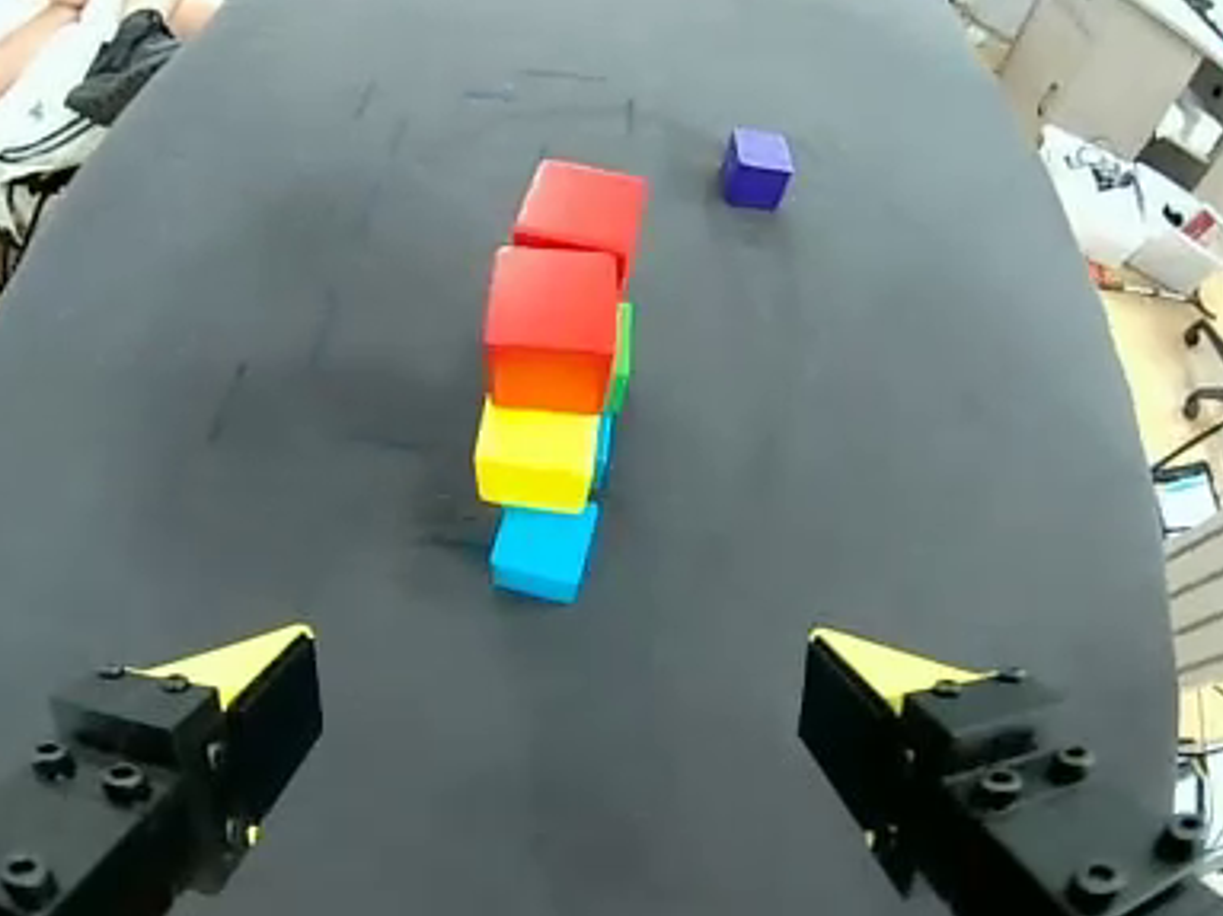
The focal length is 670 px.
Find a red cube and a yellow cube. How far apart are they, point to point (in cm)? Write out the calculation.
Red cube: at (579, 205), depth ≈ 17.6 cm
Yellow cube: at (538, 458), depth ≈ 17.2 cm
Gap in the image plane ≈ 6.8 cm
Depth gap = 17.6 − 17.2 = 0.4 cm
Distance = √(gap in the image plane² + depth gap²) = √(6.8² + 0.4²) = 6.8 cm
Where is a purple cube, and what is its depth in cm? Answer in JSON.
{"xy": [758, 170], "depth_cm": 32.7}
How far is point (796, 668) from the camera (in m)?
0.233
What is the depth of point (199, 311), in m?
0.294
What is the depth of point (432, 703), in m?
0.220
